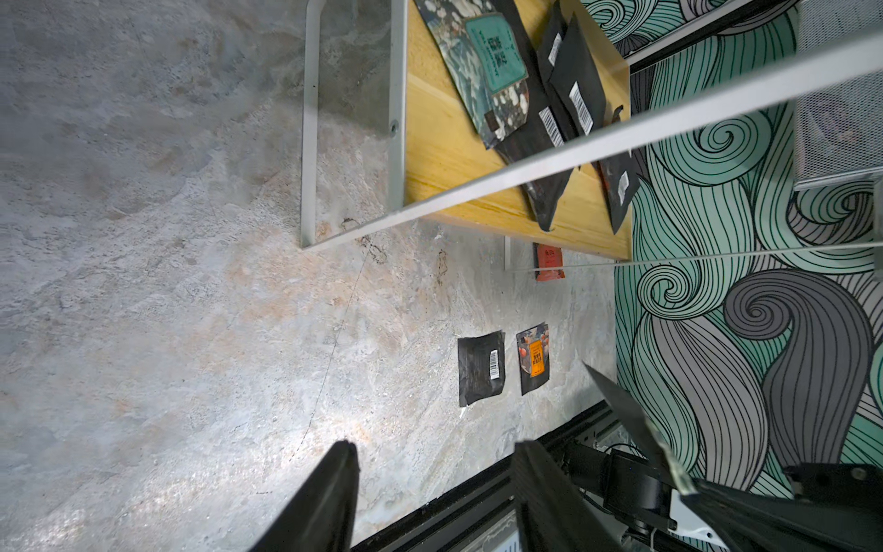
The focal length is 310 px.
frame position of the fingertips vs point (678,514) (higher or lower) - higher
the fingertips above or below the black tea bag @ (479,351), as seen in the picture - below
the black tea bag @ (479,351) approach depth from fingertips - 25.8 cm
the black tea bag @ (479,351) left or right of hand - right
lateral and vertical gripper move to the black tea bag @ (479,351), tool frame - right: 5.7 cm, down: 17.0 cm
